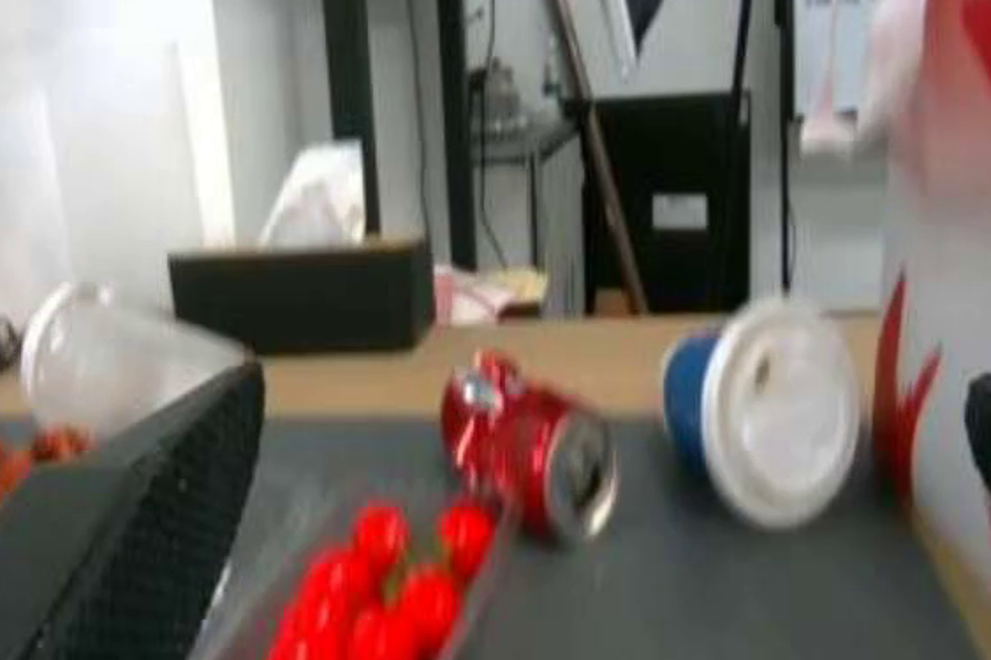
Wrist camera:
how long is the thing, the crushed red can 12.4 cm
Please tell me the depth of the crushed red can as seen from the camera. 45.1 cm
